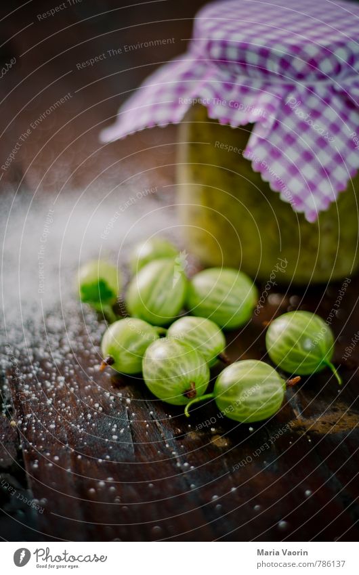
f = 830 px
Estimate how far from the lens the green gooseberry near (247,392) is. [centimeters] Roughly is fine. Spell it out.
twenty-two centimetres
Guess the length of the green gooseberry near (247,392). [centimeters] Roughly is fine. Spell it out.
three centimetres
